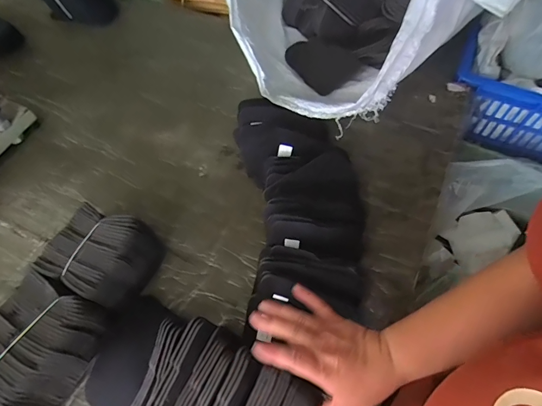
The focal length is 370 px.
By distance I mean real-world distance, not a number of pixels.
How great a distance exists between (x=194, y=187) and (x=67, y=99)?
35.6 cm

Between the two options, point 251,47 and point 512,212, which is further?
point 512,212

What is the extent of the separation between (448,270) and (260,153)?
38.7 centimetres

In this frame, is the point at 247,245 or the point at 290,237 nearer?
the point at 290,237

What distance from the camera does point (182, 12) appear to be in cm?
85.0

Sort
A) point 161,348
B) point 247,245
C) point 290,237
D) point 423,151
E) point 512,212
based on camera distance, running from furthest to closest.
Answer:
point 512,212 → point 423,151 → point 247,245 → point 290,237 → point 161,348

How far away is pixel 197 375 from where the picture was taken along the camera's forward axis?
1.401ft

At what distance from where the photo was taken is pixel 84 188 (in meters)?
0.66

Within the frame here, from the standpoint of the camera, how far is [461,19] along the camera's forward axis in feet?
1.96

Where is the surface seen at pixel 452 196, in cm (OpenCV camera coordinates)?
(37.4, -1.3, 76.2)

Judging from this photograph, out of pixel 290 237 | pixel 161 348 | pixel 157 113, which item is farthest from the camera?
pixel 157 113

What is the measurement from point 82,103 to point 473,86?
2.575ft

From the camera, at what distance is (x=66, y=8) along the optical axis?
826mm

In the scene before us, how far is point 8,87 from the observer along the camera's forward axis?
0.78 m

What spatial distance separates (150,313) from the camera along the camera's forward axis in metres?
0.54

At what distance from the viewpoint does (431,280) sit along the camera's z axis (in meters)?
0.64

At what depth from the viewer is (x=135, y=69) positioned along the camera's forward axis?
0.77 metres

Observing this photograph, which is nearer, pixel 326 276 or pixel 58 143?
pixel 326 276

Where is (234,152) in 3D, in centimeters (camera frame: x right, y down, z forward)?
(-6.8, -9.4, 68.0)

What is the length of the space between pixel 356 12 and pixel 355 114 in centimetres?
22.8

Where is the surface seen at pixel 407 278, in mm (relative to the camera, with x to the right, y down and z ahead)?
(202, 112, 546)

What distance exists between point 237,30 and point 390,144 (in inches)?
13.39

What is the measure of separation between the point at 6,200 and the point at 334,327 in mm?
609
